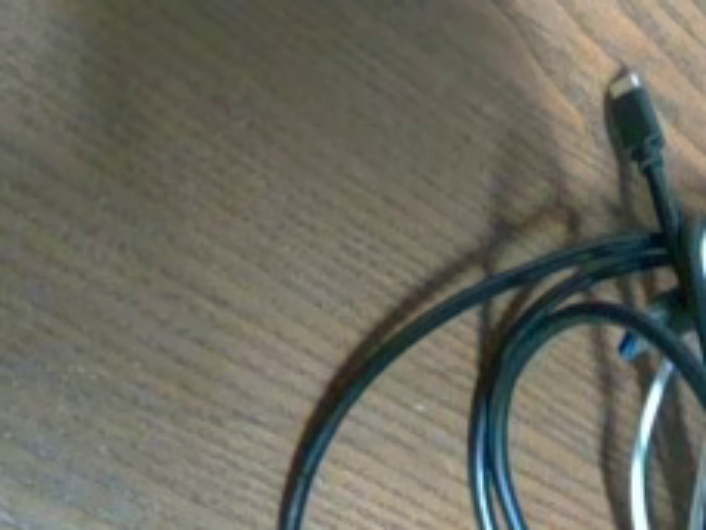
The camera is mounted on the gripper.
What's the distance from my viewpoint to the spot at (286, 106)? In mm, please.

224 mm

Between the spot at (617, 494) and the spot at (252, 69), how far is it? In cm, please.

14.2 cm

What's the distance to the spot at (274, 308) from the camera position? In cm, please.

22.1 cm

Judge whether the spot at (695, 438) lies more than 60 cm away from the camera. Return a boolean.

False

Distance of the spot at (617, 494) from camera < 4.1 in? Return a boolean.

False

